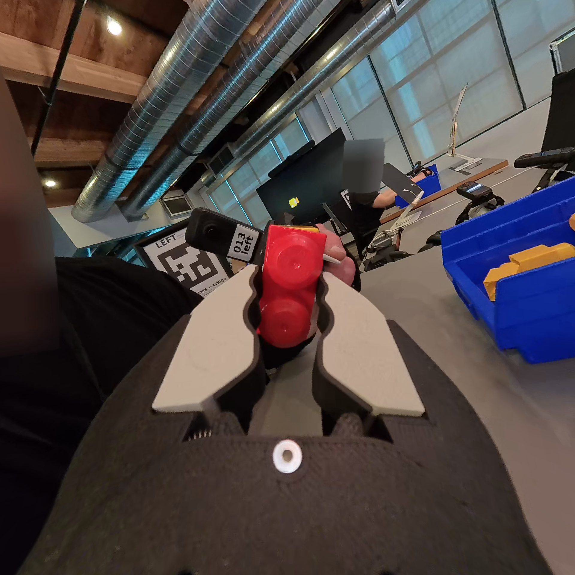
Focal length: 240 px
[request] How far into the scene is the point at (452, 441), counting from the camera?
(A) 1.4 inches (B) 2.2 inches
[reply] (B)
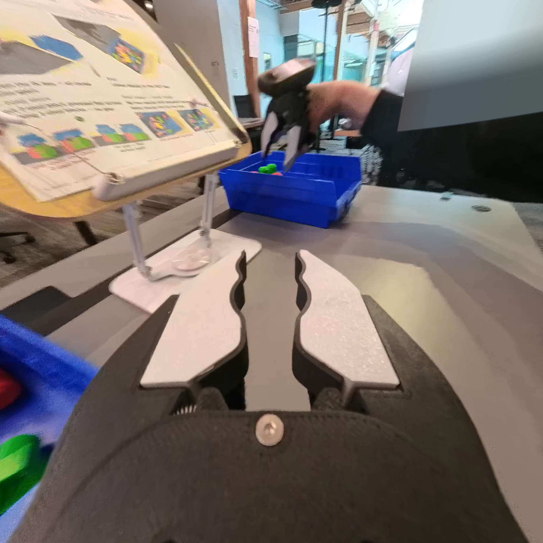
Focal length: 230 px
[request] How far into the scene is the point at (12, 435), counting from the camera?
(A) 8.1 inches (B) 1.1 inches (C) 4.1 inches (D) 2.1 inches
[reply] (A)
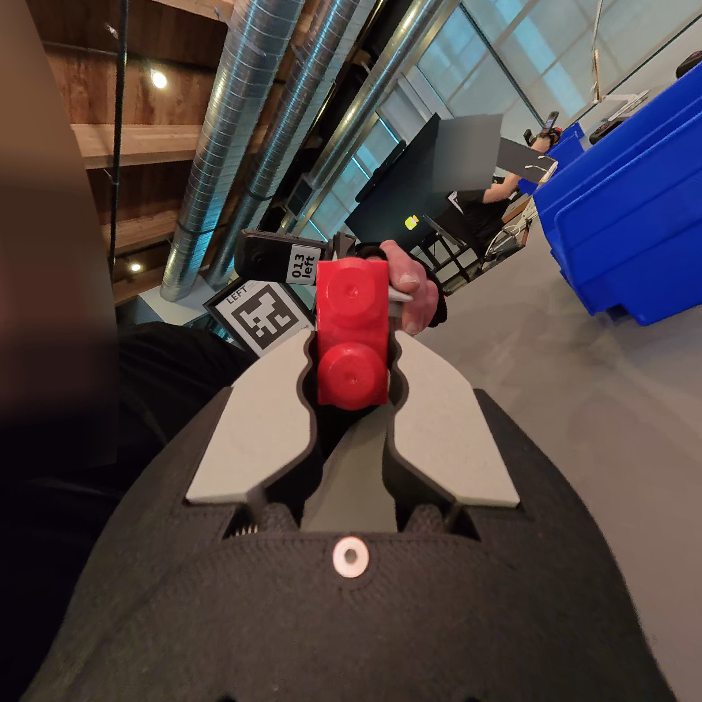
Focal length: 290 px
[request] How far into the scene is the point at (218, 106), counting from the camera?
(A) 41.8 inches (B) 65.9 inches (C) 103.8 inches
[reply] (C)
